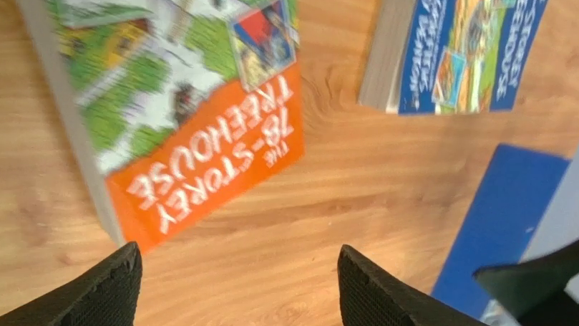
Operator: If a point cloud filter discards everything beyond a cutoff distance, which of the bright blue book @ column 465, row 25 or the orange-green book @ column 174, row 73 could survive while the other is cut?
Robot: The orange-green book.
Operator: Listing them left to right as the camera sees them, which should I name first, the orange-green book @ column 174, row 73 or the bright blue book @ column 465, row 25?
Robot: The orange-green book.
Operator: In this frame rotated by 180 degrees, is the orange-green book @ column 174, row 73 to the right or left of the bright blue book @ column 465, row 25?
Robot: Right.
